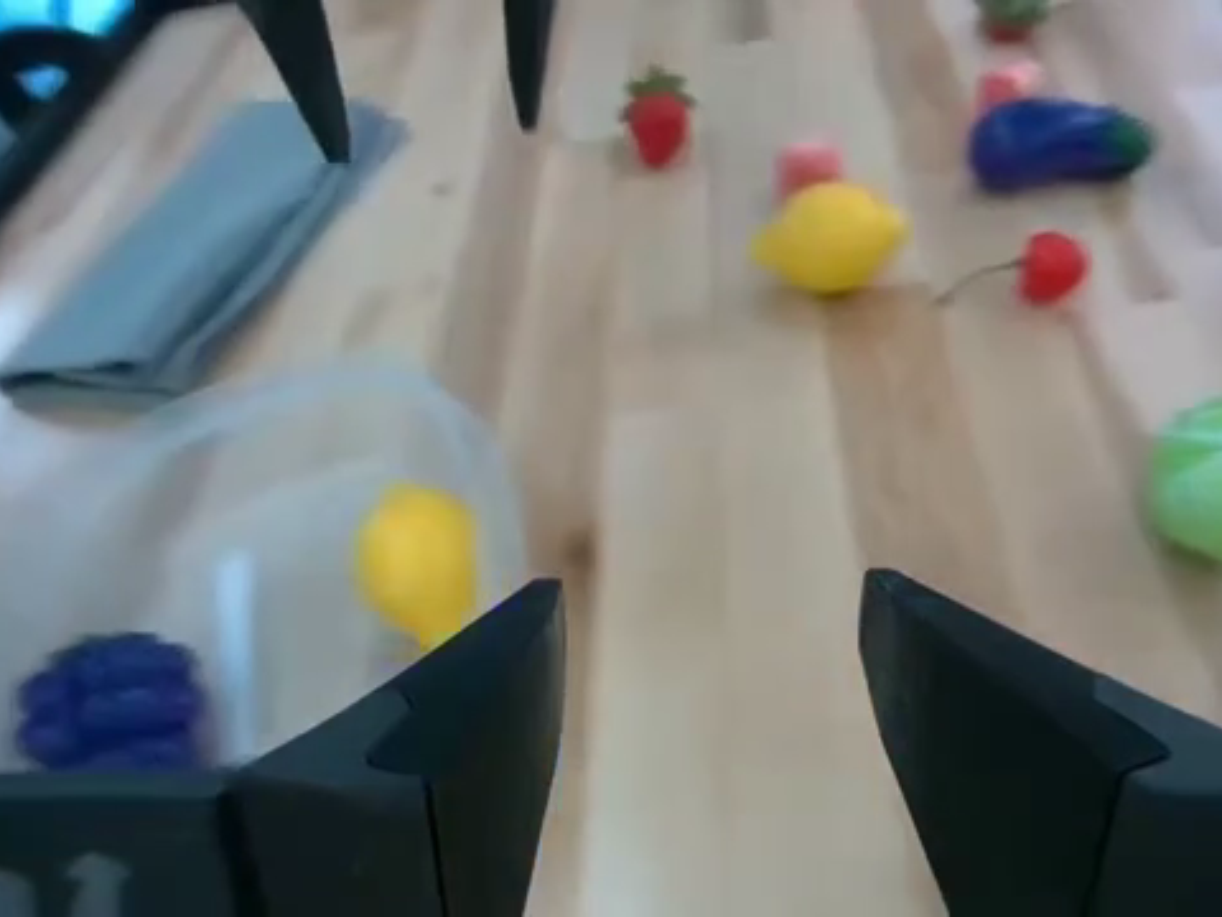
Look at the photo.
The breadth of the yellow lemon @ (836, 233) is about 4.8 centimeters.
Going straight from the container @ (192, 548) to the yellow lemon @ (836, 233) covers 28.6 centimeters.
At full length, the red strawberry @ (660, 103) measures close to 4.8 centimeters.
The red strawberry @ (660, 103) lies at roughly 41.6 centimeters from the camera.
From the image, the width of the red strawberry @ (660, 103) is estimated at 3.2 centimeters.
